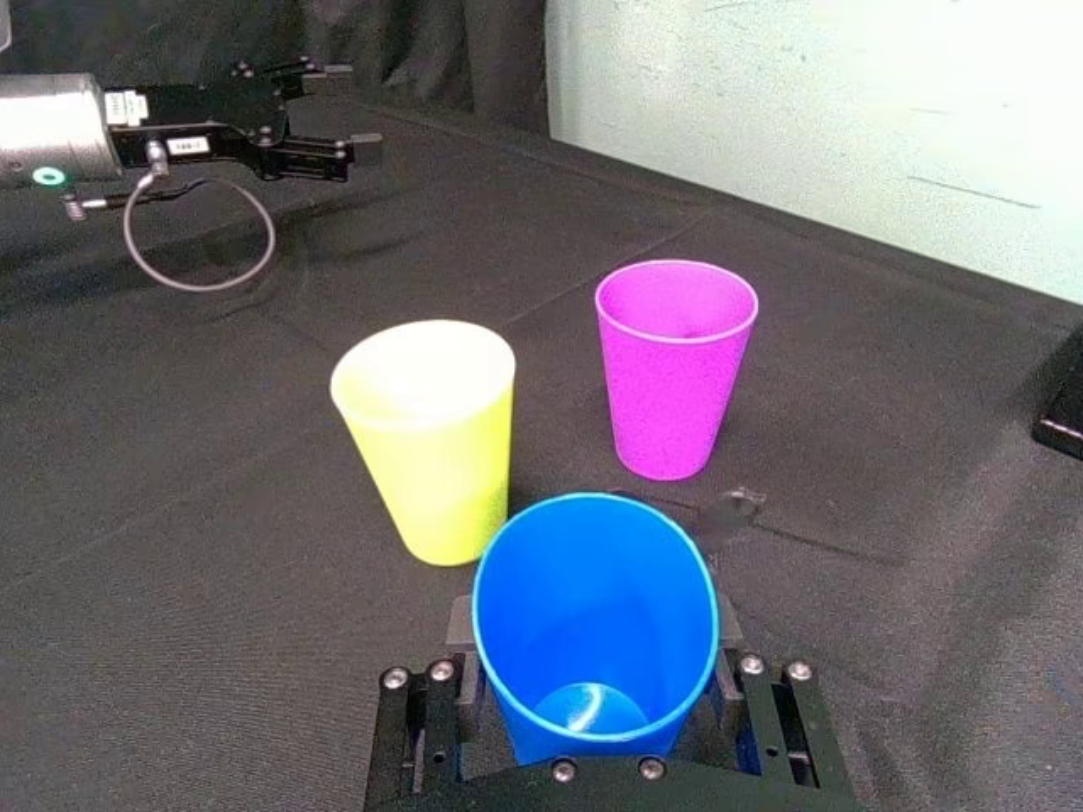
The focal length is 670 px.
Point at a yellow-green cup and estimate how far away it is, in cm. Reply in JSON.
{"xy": [427, 438], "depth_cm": 21.2}
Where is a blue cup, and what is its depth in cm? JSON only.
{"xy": [593, 608], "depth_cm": 18.7}
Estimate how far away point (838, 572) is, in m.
0.258
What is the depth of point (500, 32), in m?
0.854
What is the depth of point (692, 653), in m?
0.165
